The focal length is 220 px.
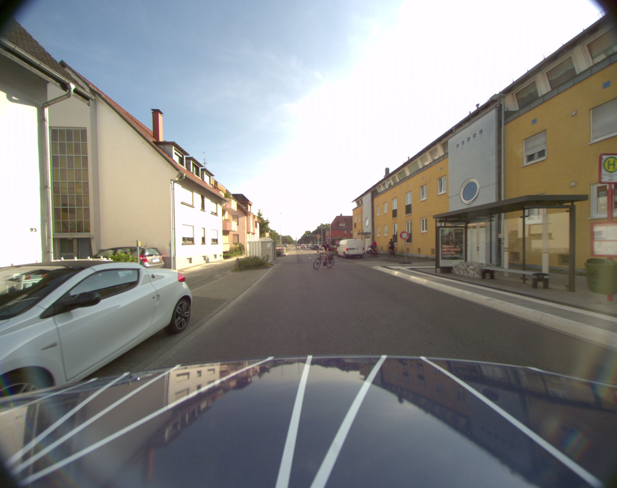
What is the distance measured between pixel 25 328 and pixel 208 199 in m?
19.0

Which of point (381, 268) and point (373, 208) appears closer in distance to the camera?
point (381, 268)

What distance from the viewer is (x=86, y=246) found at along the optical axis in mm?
13261

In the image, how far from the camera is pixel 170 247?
13296mm

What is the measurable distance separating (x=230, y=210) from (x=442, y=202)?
2447 cm

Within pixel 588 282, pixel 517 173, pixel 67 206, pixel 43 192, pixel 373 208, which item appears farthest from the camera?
pixel 373 208

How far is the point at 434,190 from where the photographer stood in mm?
17166

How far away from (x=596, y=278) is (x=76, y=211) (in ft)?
70.2

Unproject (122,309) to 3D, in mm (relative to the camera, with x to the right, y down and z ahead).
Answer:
(-2372, 834, 2817)

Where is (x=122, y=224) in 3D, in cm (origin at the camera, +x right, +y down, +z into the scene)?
(-1115, -118, 1331)

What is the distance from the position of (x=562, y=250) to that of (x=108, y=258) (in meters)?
19.7

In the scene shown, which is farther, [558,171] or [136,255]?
[136,255]

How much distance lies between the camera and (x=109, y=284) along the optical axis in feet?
9.42

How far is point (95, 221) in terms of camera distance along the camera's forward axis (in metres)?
13.0

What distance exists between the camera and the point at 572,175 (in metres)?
8.59

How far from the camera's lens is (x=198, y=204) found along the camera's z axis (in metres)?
17.2

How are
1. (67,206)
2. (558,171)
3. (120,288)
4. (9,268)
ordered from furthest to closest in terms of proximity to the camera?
(67,206)
(558,171)
(9,268)
(120,288)

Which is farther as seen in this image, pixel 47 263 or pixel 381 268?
pixel 381 268

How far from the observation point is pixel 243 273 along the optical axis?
1338 cm

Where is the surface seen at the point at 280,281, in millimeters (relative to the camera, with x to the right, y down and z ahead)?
(-1245, 1707, 9967)

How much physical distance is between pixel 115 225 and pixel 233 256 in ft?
44.6

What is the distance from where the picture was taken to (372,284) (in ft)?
28.8

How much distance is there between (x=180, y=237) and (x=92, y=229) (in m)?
4.49
